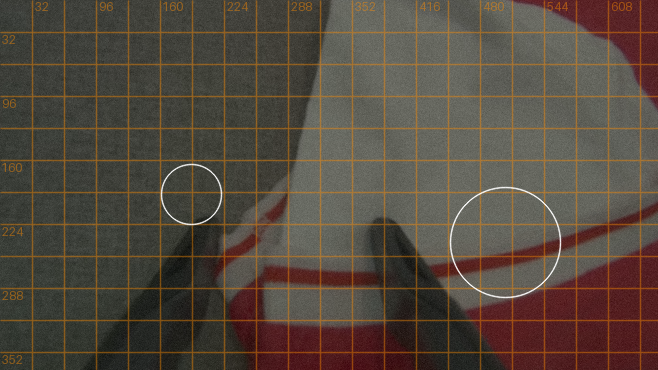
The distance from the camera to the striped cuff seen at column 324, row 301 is 9.6 centimeters.
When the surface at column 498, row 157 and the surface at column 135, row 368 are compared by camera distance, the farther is the surface at column 498, row 157.
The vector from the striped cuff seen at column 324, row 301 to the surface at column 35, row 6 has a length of 12.2 centimeters.
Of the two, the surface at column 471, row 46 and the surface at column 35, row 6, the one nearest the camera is the surface at column 35, row 6.
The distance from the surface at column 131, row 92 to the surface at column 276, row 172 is 4.8 centimeters.
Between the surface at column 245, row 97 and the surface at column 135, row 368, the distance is 8.2 centimeters.
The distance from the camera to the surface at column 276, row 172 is 11.0 centimeters.
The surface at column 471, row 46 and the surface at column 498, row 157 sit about 4.5 centimeters from each other.
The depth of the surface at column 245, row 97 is 11.7 centimeters.
